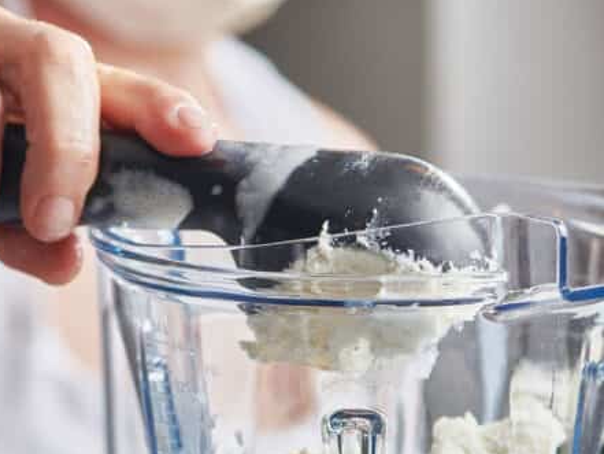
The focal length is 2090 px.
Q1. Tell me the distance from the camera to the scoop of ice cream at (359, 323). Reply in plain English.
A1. Looks like 58.9 cm.

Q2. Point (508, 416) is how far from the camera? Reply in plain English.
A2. Approximately 60.9 cm.

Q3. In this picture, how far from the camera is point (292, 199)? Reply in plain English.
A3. The depth is 60.9 cm.

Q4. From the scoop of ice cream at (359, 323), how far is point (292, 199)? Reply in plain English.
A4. Roughly 4.7 cm in a straight line.

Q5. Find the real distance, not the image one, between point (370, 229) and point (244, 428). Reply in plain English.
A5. Estimated: 7.9 cm.

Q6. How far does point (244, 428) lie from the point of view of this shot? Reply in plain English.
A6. It's 63.5 cm away.

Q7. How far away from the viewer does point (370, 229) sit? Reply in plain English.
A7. Close to 59.0 cm.

